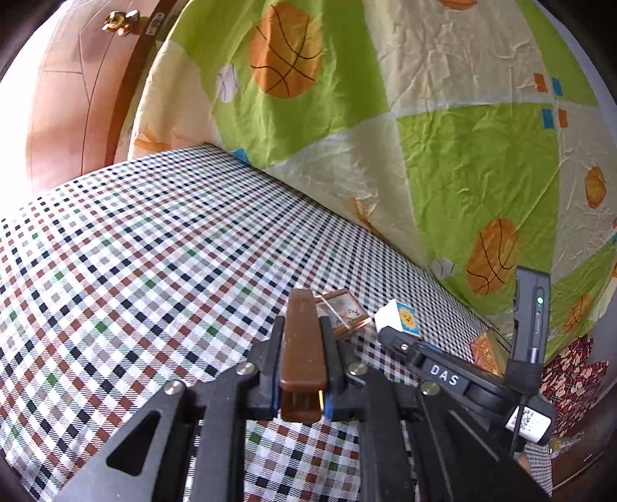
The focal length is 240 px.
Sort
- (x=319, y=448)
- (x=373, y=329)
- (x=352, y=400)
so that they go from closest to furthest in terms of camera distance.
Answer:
(x=352, y=400)
(x=319, y=448)
(x=373, y=329)

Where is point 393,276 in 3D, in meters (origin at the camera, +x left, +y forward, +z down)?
(-0.143, 0.348, 0.019)

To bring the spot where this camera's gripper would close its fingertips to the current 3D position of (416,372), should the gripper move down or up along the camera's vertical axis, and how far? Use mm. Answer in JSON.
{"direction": "down", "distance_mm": 37}

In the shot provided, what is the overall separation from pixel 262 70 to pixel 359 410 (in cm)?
39.0

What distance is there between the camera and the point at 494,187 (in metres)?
0.28

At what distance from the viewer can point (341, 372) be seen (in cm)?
7.7

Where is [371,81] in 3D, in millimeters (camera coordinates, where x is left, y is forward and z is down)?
(-104, 264, -273)

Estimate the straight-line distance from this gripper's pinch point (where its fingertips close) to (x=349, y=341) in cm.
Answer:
8.7

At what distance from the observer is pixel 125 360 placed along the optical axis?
0.312 feet

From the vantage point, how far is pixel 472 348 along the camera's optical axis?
320 millimetres

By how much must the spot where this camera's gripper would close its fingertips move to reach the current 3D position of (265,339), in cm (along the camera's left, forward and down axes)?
(2.5, 2.9, 1.8)

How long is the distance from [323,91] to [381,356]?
0.35 m

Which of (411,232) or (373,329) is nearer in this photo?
(373,329)

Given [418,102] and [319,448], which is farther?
[418,102]

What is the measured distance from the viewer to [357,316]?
20.2 centimetres

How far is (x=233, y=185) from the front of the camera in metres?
0.30

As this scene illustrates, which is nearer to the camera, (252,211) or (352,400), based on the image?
(352,400)

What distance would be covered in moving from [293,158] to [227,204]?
0.14 m

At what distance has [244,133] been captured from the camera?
325mm

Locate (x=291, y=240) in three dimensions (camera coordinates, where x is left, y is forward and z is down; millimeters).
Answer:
(11, 271, -27)

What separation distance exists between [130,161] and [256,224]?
0.631 feet

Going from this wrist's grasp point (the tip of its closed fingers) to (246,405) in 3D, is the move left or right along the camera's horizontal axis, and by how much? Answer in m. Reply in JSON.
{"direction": "left", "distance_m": 0.018}

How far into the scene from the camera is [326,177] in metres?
0.36

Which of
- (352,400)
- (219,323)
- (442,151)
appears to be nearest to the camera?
(352,400)

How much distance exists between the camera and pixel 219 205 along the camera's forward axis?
24.9cm

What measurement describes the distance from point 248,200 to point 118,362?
0.24 meters

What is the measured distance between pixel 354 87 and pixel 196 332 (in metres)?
0.36
